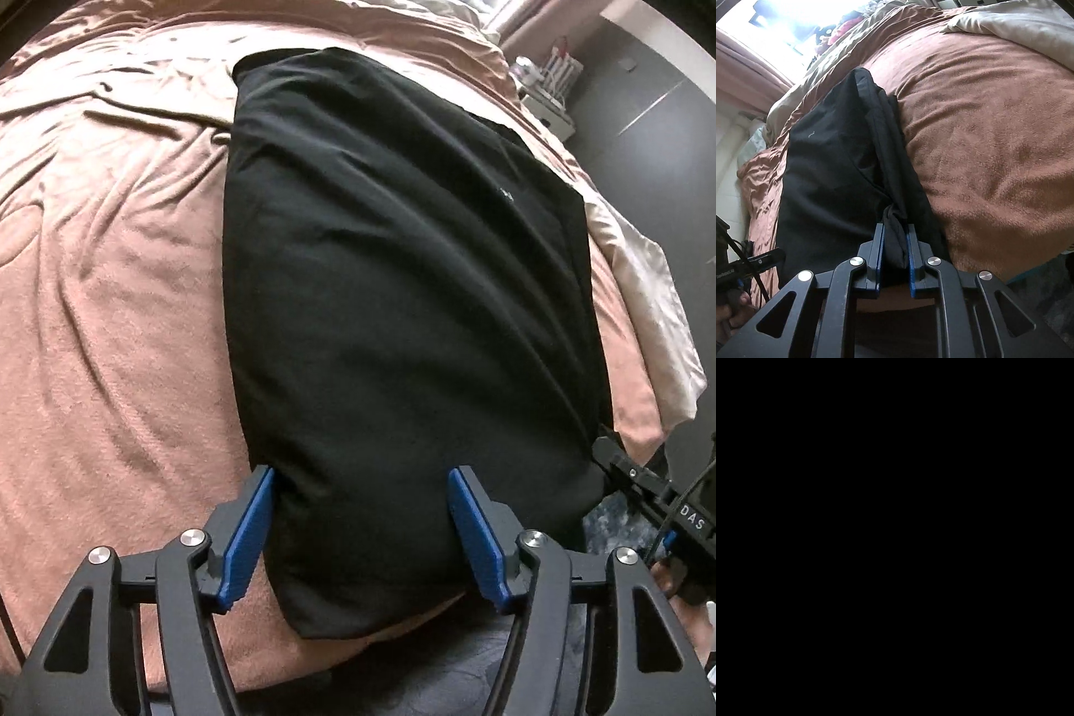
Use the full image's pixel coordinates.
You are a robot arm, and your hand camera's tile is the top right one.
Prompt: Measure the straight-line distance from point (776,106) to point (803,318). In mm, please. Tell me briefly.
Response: The distance separating point (776,106) and point (803,318) is roughly 1537 millimeters.

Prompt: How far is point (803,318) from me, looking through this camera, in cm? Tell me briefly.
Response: From where the picture was taken, point (803,318) is about 4.2 centimeters away.

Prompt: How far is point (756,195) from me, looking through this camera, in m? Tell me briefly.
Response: Point (756,195) sits 0.911 meters from the camera.

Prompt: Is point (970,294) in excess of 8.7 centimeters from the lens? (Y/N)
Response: N

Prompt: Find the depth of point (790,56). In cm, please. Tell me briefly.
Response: Looking through the camera, point (790,56) is about 162.4 centimeters away.

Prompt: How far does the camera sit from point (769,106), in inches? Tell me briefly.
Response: Point (769,106) sits 53.8 inches from the camera.

